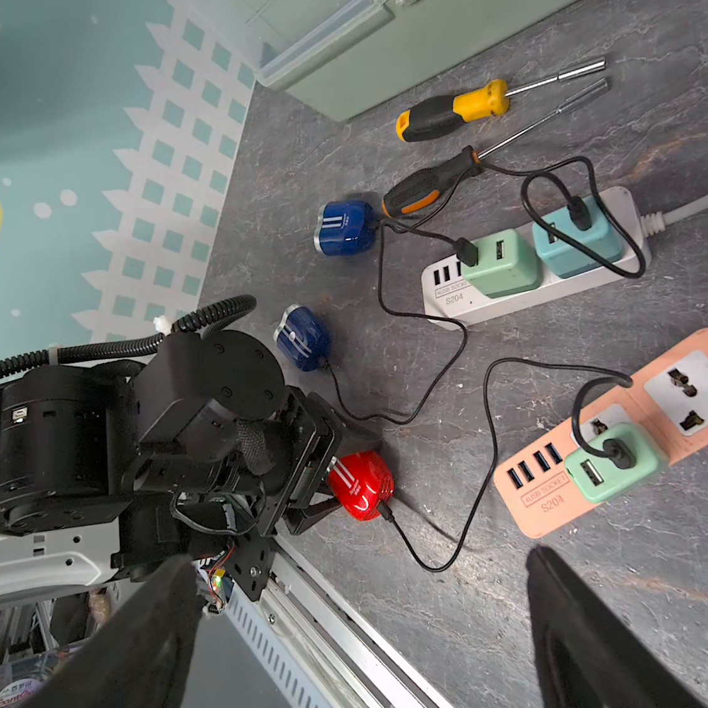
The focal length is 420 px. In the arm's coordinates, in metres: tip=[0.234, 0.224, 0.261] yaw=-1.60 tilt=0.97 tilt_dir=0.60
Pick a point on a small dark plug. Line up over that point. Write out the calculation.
Small dark plug: pixel (464, 249)
Spot straight below the gripper: (607, 518)
Offset right in the image ≈ -0.044 m
Offset up in the image ≈ 0.158 m
Image right, in the arm's axes = (cos(yaw), sin(yaw)) = (cos(-1.60), sin(-1.60)) = (-0.029, -1.000)
Image up, in the arm's axes = (-sin(yaw), cos(yaw)) = (1.000, -0.029)
Move = offset right · image right + offset up · image up = -0.044 · (-0.029, -1.000) + 0.158 · (1.000, -0.029) = (0.159, 0.039) m
Target = tip + move = (0.234, 0.224) + (0.159, 0.039) = (0.393, 0.263) m
Length of the move = √(0.159² + 0.039²) = 0.164 m
Lined up before moving (within 0.02 m)? 0.164 ≥ 0.02, so no
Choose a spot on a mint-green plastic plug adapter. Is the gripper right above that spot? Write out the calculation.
Mint-green plastic plug adapter: pixel (506, 273)
Spot straight below the gripper: (607, 518)
Offset right in the image ≈ -0.025 m
Offset up in the image ≈ 0.144 m
Image right, in the arm's axes = (cos(yaw), sin(yaw)) = (cos(-1.60), sin(-1.60)) = (-0.029, -1.000)
Image up, in the arm's axes = (-sin(yaw), cos(yaw)) = (1.000, -0.029)
Move = offset right · image right + offset up · image up = -0.025 · (-0.029, -1.000) + 0.144 · (1.000, -0.029) = (0.145, 0.021) m
Target = tip + move = (0.234, 0.224) + (0.145, 0.021) = (0.379, 0.245) m
Length of the move = √(0.145² + 0.021²) = 0.147 m
Lined up (within 0.02 m)? 0.147 ≥ 0.02, so no
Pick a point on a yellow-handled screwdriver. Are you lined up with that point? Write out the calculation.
Yellow-handled screwdriver: pixel (435, 116)
Spot straight below the gripper: (607, 518)
Offset right in the image ≈ -0.091 m
Offset up in the image ≈ 0.324 m
Image right, in the arm's axes = (cos(yaw), sin(yaw)) = (cos(-1.60), sin(-1.60)) = (-0.029, -1.000)
Image up, in the arm's axes = (-sin(yaw), cos(yaw)) = (1.000, -0.029)
Move = offset right · image right + offset up · image up = -0.091 · (-0.029, -1.000) + 0.324 · (1.000, -0.029) = (0.327, 0.082) m
Target = tip + move = (0.234, 0.224) + (0.327, 0.082) = (0.561, 0.306) m
Length of the move = √(0.327² + 0.082²) = 0.337 m
Lined up (within 0.02 m)? 0.337 ≥ 0.02, so no
